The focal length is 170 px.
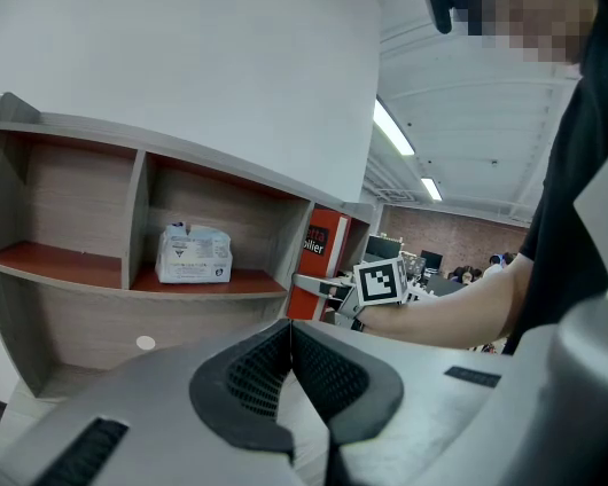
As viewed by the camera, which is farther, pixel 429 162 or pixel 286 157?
pixel 429 162

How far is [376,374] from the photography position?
0.056m

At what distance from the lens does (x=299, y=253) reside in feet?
1.271

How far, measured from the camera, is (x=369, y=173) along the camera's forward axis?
4005 millimetres

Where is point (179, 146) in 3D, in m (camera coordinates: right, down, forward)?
(-0.247, -0.194, 0.268)

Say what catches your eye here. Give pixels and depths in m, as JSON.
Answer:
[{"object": "book", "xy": [317, 250], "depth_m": 0.340}]

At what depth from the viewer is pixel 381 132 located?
2.370 meters

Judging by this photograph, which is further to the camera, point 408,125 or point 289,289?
point 408,125

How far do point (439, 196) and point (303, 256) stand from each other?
14.024 feet

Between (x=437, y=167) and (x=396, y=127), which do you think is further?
(x=437, y=167)

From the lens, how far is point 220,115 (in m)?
0.306

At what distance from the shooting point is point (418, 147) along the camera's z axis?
243.9 centimetres

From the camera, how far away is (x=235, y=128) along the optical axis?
1.104 feet

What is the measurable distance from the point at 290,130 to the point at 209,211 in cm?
30.9

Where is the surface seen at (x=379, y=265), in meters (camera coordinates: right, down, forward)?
(0.116, 0.035, 0.258)

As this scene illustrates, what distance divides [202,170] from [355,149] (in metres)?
0.563

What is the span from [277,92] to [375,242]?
2.705 meters

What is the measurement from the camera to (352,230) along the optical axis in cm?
57.0
